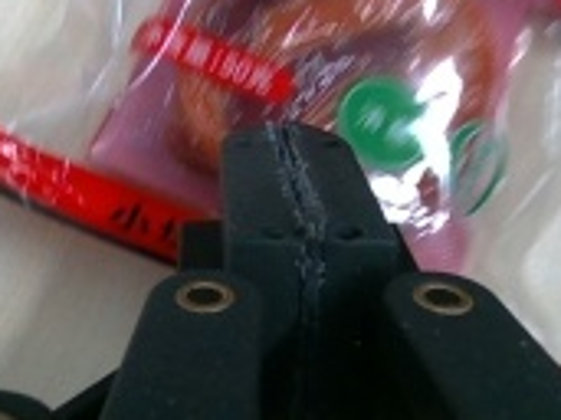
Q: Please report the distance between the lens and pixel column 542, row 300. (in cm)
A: 14.9 centimeters
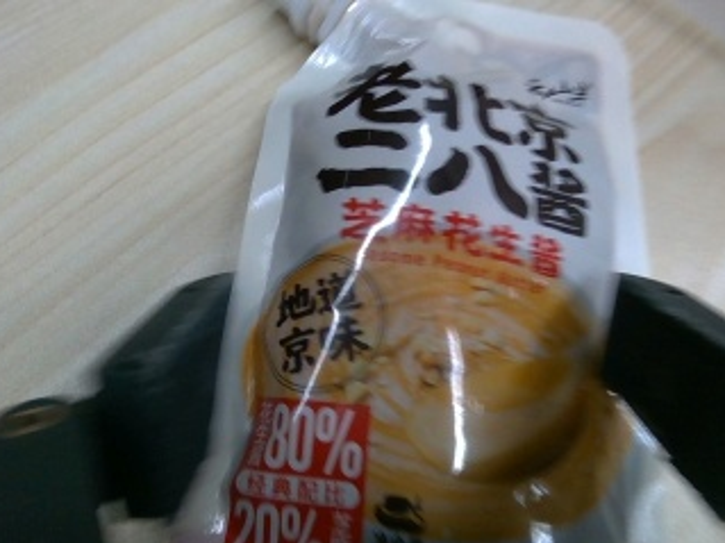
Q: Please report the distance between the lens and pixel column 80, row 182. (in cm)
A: 12.1 centimeters
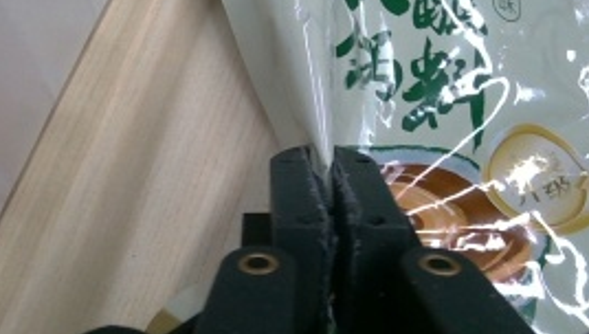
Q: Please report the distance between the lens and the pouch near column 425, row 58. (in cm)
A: 13.0 centimeters
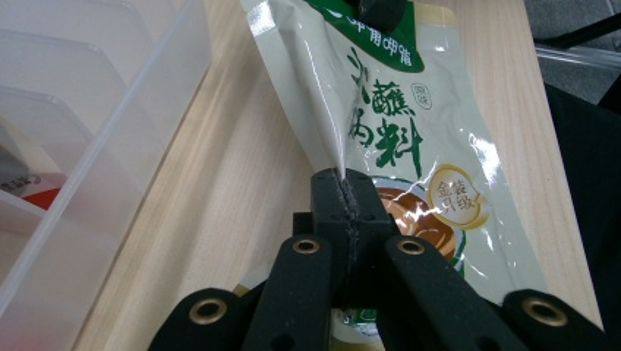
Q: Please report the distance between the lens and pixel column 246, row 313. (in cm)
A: 5.9 centimeters
